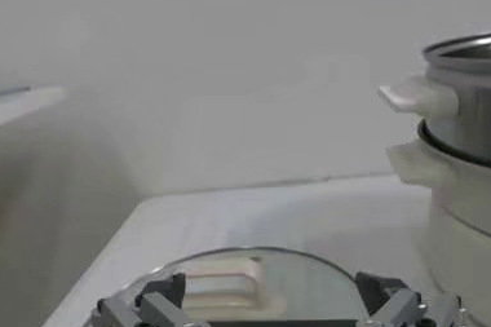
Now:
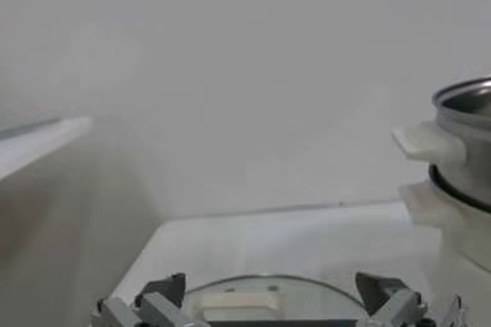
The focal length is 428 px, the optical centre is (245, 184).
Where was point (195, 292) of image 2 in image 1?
[175, 265]
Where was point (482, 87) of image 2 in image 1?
[475, 45]
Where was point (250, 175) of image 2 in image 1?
[232, 148]
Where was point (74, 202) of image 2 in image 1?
[50, 179]
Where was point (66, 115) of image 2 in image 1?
[39, 87]
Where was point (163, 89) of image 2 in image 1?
[140, 58]
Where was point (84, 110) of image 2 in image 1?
[58, 81]
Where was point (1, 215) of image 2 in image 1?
out of view
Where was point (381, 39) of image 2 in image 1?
[368, 3]
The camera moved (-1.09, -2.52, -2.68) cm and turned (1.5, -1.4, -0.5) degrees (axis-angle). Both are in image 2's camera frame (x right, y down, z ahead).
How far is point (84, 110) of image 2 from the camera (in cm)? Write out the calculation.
In image 1: (58, 81)
Lens distortion: small
Corrected for the turn = (58, 81) rotated by (-1.5, 1.4, 0.5) degrees = (72, 92)
Disparity in y = 92 - 110 = -18 px
Pixels from centre = 92 - 184 = -92 px
Depth = (focal length × move down - pixels from centre × move ahead) / disparity = (428 × (-2.52) - (-92) × (-2.68)) / (-18) = (-1078.56 - 246.56) / (-18) = -1325.12 / (-18) = 73.6 cm
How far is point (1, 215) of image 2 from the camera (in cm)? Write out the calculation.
In image 1: out of view, so can't triangulate
Depth by eye ≈ 82.7 cm
